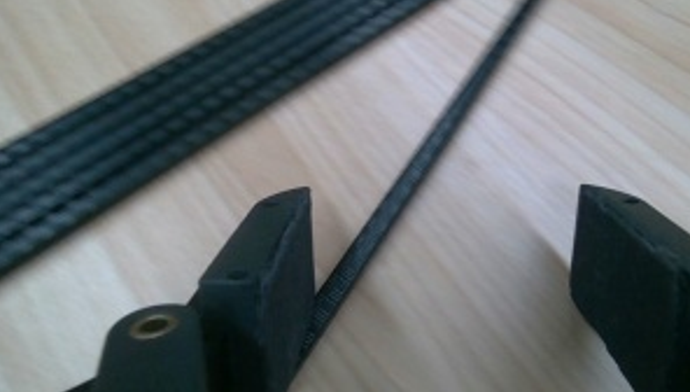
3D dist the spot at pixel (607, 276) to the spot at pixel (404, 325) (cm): 4
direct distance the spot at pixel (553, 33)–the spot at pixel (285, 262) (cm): 10
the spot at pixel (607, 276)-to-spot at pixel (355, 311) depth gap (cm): 3
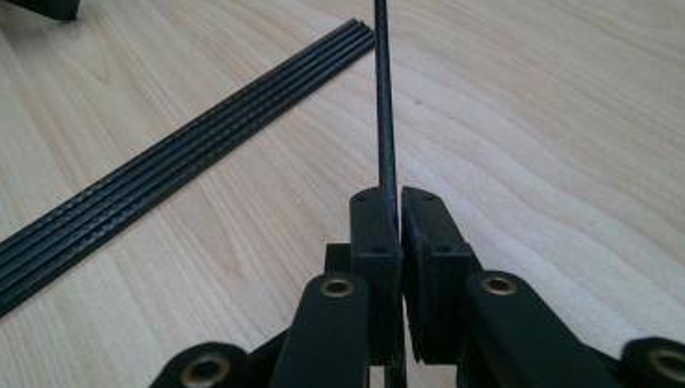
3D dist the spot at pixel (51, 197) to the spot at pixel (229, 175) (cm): 9
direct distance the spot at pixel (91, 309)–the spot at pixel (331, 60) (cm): 16
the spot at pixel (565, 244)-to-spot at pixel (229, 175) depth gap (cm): 3
